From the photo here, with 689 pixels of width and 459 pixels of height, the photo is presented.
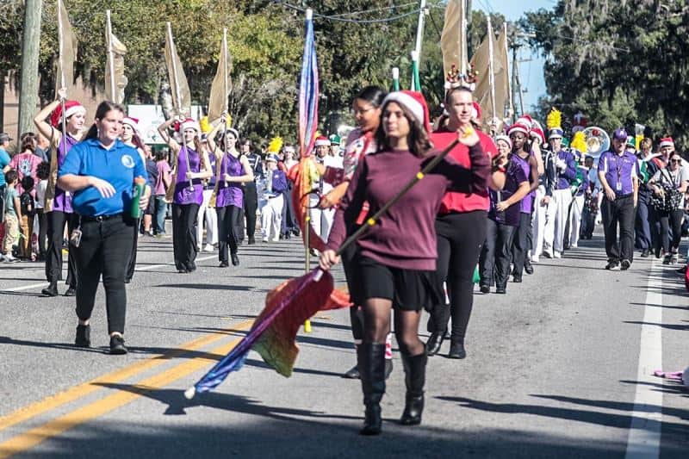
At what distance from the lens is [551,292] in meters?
16.0

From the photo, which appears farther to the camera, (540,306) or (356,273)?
(540,306)

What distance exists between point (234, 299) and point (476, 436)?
23.7 ft

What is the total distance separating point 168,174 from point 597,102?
48130 millimetres

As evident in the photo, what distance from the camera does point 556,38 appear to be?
63625 mm

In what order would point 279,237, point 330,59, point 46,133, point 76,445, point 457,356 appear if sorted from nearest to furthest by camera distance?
point 76,445 → point 457,356 → point 46,133 → point 279,237 → point 330,59

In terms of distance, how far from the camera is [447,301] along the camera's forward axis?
11633mm

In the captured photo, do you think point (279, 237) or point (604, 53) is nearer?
point (279, 237)

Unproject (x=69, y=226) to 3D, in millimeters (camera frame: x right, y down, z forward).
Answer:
(-2759, -35, 13898)

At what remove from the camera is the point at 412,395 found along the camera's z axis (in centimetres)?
723

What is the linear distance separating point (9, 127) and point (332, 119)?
14.0 m

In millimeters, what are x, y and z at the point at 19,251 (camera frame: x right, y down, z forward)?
(-4958, 341, 21141)

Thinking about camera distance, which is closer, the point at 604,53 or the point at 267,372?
the point at 267,372

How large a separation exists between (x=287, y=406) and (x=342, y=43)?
47.3 meters

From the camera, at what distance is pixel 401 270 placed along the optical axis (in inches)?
277

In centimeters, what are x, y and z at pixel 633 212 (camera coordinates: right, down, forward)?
(420, -25, 2016)

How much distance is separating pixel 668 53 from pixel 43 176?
2613cm

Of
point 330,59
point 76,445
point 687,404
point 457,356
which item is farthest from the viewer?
point 330,59

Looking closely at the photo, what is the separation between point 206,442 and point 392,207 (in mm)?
1482

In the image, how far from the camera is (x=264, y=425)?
7.22m

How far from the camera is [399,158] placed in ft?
23.3

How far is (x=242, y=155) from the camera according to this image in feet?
67.9

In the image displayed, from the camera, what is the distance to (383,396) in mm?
8234
